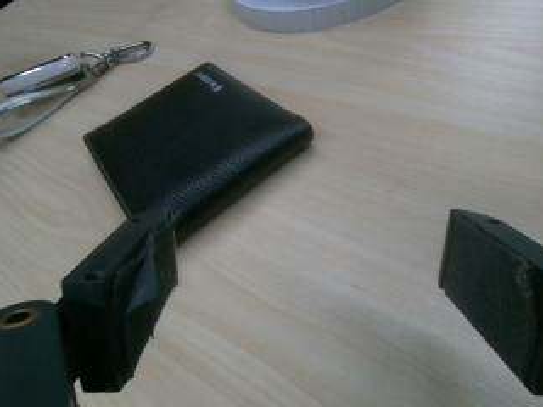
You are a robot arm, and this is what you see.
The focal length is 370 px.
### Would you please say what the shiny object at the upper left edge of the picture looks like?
A metallic key-ring-like item with a clasp.

### Need the farther of the spot at pixel (513, 131) and the spot at pixel (50, 163) from the camera.
The spot at pixel (50, 163) is the farther one.

### Seen from the camera, which is farther off, the spot at pixel (309, 224) or the spot at pixel (121, 133)?
The spot at pixel (121, 133) lies farther out.

### I need to know which is nearer the camera, the spot at pixel (482, 309) or the spot at pixel (506, 111).
It's the spot at pixel (482, 309).

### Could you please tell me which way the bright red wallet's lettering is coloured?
The wallet is actually black, with silvery lettering.

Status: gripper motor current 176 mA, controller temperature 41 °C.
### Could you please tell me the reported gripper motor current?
176 mA.

### Distance of the black wallet at (194, 141) from the lens, in cm?
It's 19.7 centimeters away.

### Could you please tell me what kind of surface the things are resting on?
A light wood-grain tabletop.

